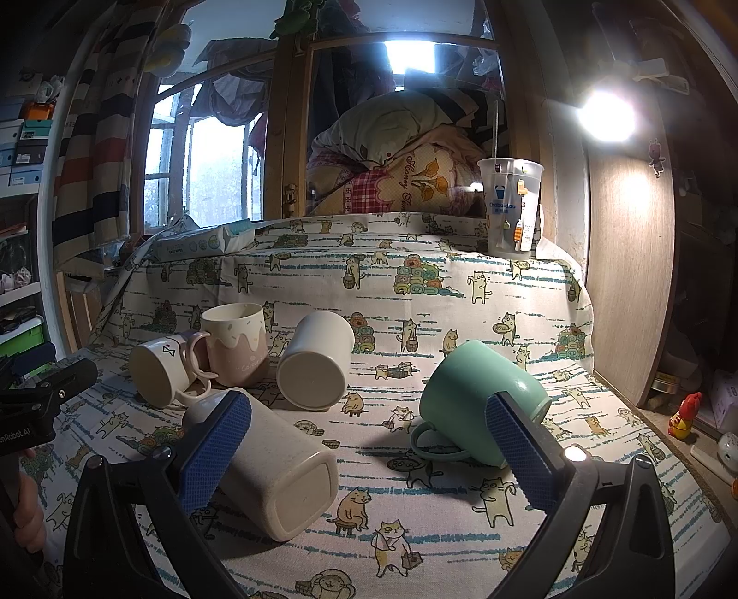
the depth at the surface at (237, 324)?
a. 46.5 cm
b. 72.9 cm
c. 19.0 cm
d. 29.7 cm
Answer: d
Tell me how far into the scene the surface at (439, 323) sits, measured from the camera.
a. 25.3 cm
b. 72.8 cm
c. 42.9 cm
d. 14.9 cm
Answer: c
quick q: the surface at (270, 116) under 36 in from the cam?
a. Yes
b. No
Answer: a
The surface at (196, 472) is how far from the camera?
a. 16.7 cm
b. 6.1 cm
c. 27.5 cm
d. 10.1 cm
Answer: b
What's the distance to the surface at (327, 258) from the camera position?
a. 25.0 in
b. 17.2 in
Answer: b
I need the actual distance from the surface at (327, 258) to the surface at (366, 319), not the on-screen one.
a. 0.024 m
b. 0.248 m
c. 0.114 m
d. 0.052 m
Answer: c
